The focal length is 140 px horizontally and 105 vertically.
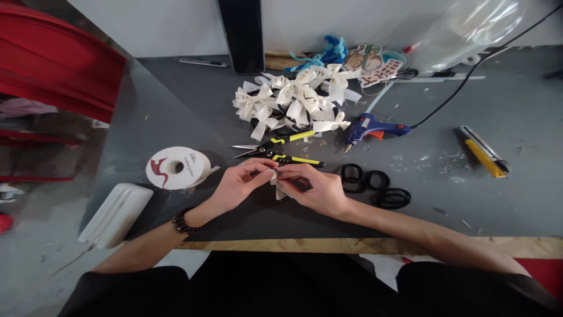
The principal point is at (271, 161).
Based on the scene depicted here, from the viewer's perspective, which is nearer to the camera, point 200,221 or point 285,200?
point 200,221

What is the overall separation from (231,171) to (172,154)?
15.0cm

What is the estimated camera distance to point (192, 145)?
1.050 feet

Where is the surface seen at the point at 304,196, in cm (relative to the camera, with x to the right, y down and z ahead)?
(5.3, 7.4, 22.3)

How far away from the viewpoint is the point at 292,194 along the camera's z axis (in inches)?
9.19

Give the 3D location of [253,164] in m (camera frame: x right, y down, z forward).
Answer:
(-0.032, 0.006, 0.250)

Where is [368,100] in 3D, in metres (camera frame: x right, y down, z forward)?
(0.231, -0.192, 0.329)

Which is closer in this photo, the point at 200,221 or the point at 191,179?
the point at 200,221

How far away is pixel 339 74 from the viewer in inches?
10.77

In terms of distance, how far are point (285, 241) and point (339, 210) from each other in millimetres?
149

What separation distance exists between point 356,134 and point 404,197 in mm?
189

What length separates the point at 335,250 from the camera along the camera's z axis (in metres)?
0.27

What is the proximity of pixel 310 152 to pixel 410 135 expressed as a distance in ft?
0.77

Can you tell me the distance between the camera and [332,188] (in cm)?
20.1

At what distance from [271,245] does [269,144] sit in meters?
0.27

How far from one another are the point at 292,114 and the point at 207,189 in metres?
0.27

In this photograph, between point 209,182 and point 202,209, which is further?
point 209,182

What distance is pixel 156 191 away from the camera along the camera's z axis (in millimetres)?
301

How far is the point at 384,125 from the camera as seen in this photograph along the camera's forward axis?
0.958 ft

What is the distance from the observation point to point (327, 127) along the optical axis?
0.28 meters

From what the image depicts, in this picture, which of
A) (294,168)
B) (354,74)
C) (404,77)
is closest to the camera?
(294,168)

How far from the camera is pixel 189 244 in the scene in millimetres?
283

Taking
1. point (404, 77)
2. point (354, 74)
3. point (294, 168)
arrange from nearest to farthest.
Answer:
point (294, 168), point (354, 74), point (404, 77)
